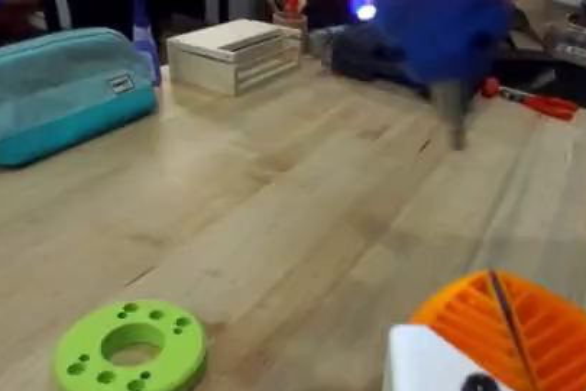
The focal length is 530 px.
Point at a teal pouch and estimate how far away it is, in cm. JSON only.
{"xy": [41, 93], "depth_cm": 53.6}
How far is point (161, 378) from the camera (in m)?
0.321
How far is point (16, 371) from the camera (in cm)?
33.4
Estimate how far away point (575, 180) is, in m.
0.671
